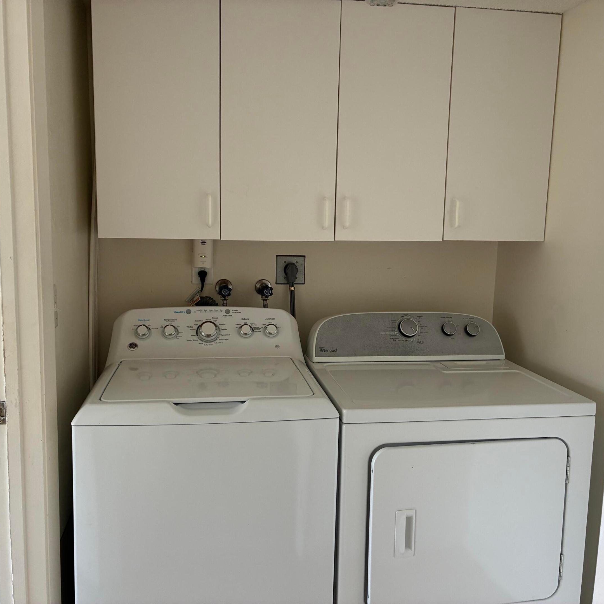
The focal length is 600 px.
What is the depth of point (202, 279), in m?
2.233
